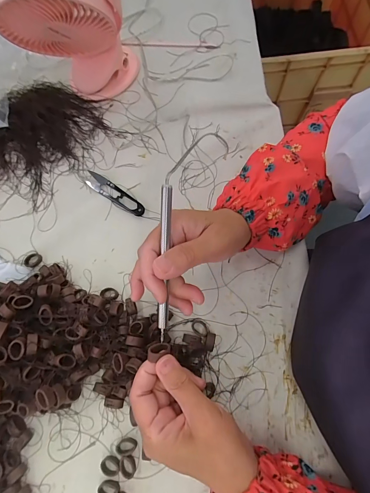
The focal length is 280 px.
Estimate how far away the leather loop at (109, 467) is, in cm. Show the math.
Opposite edges: (110, 454), (110, 477)
Physical size ≈ 2.4 cm
Size in pixels = 477 - 454 = 23 px
Depth = focal length · physical size / size in pixels = 280 · 2.4 / 23 = 29.2 cm
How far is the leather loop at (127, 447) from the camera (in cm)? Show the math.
Opposite edges: (115, 446), (137, 446)
Physical size ≈ 2.3 cm
Size in pixels = 137 - 115 = 22 px
Depth = focal length · physical size / size in pixels = 280 · 2.3 / 22 = 29.3 cm
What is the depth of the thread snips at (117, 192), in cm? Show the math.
Opposite edges: (87, 178), (142, 215)
Physical size ≈ 9.4 cm
Size in pixels = √((142 - 87)² + (215 - 178)²) = 66 px
Depth = focal length · physical size / size in pixels = 280 · 9.4 / 66 = 39.9 cm
